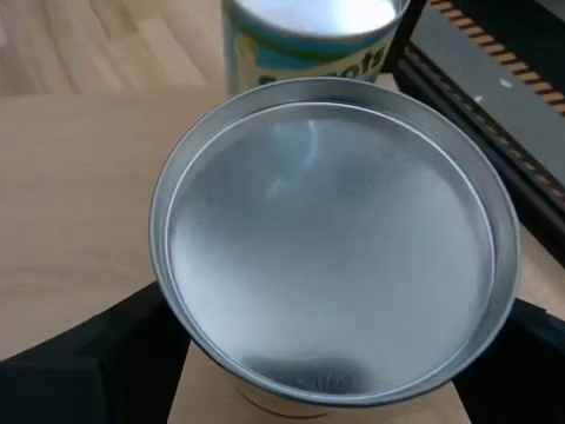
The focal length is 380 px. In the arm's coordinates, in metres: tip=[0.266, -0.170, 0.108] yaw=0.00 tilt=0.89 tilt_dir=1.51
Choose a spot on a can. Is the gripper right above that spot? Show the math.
Can: pixel (294, 39)
Spot straight below the gripper: (314, 279)
Offset right in the image ≈ -0.007 m
Offset up in the image ≈ 0.071 m
Image right, in the arm's axes = (cos(yaw), sin(yaw)) = (cos(0.00), sin(0.00)) = (1.000, 0.000)
Image up, in the arm's axes = (-sin(yaw), cos(yaw)) = (0.000, 1.000)
Move = offset right × image right + offset up × image up = -0.007 × (1.000, 0.000) + 0.071 × (0.000, 1.000) = (-0.007, 0.071) m
Goal = tip + move = (0.266, -0.170) + (-0.007, 0.071) = (0.259, -0.099) m
Distance to move = √((-0.007)² + 0.071²) = 0.071 m
Lined up (within 0.02 m)? 0.071 ≥ 0.02, so no
